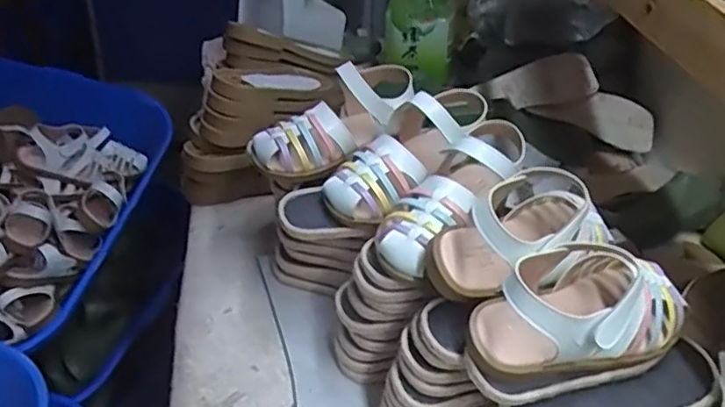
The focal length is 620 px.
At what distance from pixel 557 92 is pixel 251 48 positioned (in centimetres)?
39.4

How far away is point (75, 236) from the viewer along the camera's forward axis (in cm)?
96.1

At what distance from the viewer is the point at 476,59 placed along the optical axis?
0.852 meters

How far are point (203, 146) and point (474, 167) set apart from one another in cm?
27.7

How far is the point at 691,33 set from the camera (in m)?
0.387

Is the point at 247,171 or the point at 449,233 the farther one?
the point at 247,171

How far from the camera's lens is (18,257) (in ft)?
2.963

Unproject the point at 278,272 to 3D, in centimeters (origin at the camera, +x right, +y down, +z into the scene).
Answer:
(-8.0, 6.6, 59.5)

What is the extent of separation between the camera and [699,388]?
0.405 m

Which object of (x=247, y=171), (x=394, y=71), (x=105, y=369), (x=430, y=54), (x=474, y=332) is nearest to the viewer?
(x=474, y=332)

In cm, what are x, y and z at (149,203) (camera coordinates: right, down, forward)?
(-36.2, 0.1, 106.0)

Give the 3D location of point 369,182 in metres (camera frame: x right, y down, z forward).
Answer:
(0.005, -0.017, 0.490)

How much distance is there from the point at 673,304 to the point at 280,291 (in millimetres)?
337

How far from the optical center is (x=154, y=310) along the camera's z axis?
1017 mm

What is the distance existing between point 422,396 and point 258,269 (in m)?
0.242

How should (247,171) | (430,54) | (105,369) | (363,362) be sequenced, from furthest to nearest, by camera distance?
(105,369), (430,54), (247,171), (363,362)

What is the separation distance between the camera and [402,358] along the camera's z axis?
1.439 ft

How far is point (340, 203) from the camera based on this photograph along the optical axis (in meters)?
0.487

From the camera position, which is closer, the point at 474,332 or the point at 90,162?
the point at 474,332

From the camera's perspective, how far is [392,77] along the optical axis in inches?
22.80

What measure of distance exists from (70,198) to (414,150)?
70.5 cm

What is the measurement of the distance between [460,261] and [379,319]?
9.8 cm

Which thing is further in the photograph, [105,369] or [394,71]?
[105,369]
